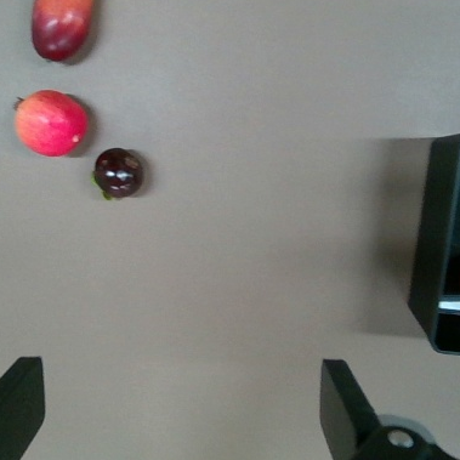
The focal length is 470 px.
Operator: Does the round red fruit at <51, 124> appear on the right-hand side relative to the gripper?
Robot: nope
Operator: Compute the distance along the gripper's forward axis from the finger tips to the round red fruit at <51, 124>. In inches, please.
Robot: 15.1in.
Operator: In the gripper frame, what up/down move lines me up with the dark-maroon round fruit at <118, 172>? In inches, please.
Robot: Move the gripper 2.6in up.
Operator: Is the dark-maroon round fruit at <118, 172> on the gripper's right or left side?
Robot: Left, judging by the image.
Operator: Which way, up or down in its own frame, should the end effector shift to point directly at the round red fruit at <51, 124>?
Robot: Shift up.
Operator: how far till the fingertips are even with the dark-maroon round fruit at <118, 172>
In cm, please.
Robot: Looks like 39.4cm.
